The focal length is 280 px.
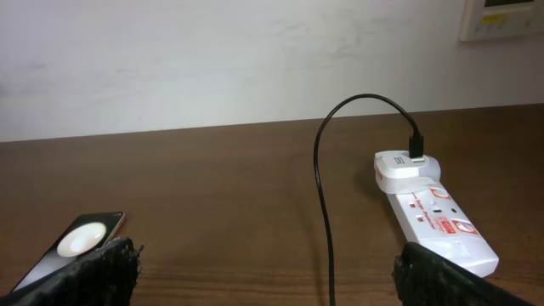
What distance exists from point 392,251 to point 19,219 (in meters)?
0.519

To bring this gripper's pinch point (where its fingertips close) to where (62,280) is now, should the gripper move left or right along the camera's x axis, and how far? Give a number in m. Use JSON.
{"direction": "left", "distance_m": 0.048}

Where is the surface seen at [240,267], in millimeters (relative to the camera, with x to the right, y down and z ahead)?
(-32, 124, 297)

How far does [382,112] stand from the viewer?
60.4cm

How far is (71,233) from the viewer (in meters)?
0.361

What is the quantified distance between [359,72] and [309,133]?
15.9cm

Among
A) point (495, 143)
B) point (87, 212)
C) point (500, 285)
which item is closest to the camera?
point (500, 285)

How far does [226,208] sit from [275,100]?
298 millimetres

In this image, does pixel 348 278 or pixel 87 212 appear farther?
pixel 87 212

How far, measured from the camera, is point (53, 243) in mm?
358

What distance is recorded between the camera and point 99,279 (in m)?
0.075

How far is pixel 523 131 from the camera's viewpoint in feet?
1.588

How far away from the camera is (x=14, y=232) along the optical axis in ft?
1.263

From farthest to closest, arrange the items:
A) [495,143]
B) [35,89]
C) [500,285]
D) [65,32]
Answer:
[35,89]
[65,32]
[495,143]
[500,285]

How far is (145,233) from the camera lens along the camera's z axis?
0.358m

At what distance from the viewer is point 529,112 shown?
54.3 cm

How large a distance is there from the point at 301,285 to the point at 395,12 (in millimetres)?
494

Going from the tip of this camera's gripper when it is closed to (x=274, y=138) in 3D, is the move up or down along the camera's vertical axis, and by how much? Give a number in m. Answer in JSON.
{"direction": "up", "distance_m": 0.061}

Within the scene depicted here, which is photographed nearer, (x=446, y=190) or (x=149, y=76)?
(x=446, y=190)

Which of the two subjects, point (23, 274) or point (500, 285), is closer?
point (500, 285)

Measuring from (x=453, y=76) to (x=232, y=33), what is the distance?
45.2cm

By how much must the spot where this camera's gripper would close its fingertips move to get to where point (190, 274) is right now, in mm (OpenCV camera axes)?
(-84, 97, 199)

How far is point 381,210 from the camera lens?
35.0 centimetres

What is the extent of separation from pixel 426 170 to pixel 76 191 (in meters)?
0.532

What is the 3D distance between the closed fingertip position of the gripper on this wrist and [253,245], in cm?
24.0

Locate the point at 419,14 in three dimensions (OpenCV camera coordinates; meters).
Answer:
(0.275, -0.253, 0.501)

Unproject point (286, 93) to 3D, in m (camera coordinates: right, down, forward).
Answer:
(0.035, -0.125, 0.593)
